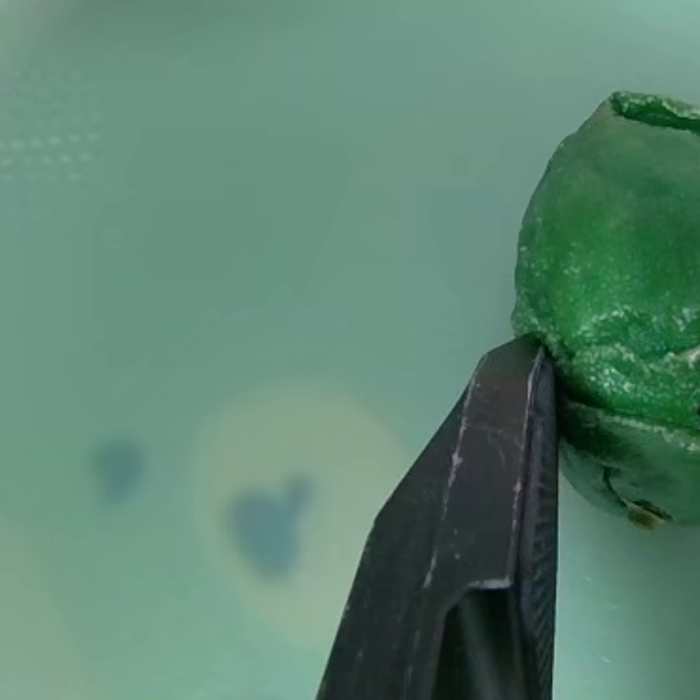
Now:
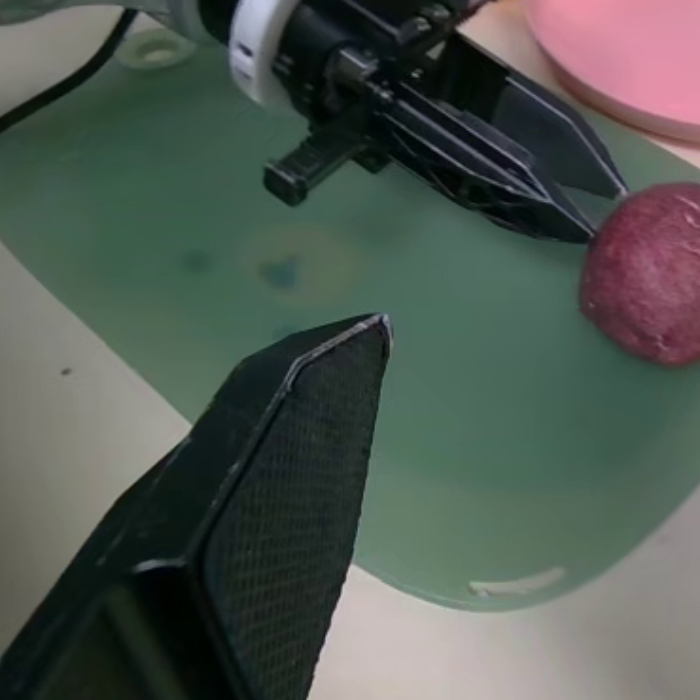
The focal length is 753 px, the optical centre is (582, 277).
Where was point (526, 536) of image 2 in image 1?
out of view
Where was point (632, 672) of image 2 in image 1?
out of view
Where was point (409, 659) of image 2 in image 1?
out of view
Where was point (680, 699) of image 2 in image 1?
out of view
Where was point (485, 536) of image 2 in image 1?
out of view
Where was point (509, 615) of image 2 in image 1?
out of view
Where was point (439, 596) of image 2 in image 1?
out of view
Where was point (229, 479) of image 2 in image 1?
on the gripper
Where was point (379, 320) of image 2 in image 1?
on the gripper
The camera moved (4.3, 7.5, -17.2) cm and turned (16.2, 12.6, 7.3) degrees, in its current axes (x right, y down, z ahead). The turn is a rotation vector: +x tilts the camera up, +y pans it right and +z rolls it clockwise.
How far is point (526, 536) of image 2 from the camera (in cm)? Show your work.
Match in image 1: out of view, so can't triangulate
Depth by eye ≈ 22.0 cm
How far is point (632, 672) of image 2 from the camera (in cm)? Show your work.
Match in image 1: out of view, so can't triangulate
Depth by eye ≈ 20.0 cm
